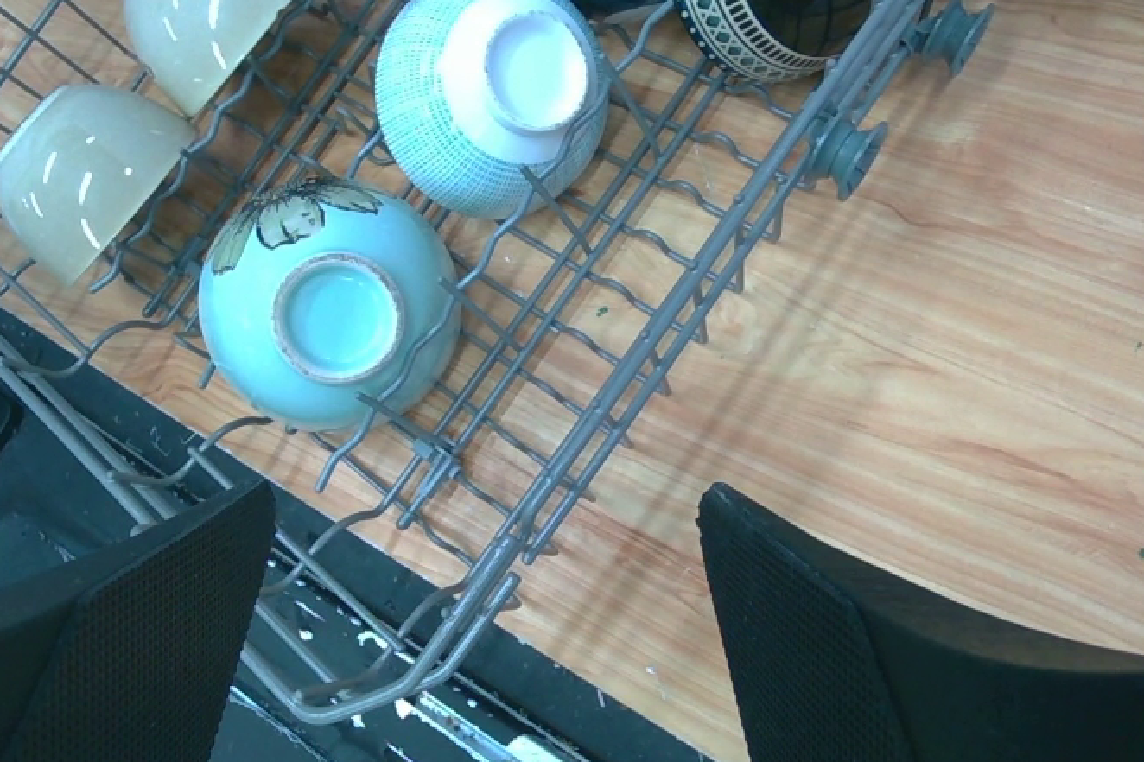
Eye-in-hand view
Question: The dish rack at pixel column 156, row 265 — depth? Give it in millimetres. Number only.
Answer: 439

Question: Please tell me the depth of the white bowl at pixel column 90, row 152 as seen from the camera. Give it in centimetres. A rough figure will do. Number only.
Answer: 37

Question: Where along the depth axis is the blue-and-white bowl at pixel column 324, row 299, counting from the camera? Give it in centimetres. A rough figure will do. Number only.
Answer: 30

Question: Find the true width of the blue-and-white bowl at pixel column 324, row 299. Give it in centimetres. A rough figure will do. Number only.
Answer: 11

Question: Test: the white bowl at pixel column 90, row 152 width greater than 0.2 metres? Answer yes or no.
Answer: No

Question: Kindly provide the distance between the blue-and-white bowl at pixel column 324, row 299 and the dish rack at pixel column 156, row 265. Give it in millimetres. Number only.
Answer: 202

